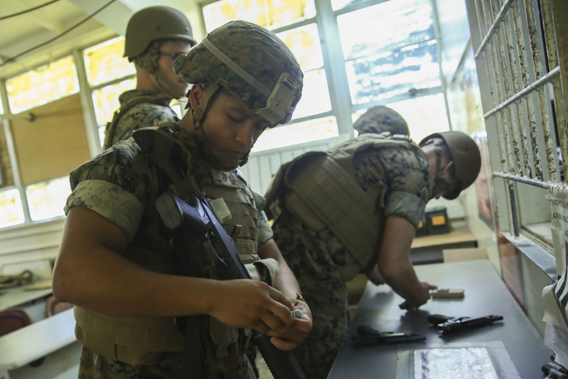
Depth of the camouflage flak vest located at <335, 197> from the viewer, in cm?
Roughly 181.4 cm from the viewpoint.
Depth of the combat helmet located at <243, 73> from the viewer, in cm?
Roughly 126.8 cm from the viewpoint.
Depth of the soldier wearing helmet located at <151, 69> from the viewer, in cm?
Roughly 199.3 cm from the viewpoint.
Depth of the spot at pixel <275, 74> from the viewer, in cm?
Roughly 130.5 cm from the viewpoint.
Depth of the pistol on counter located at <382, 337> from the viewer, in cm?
Roughly 157.5 cm from the viewpoint.
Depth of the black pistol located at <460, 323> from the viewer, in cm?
Roughly 155.8 cm from the viewpoint.
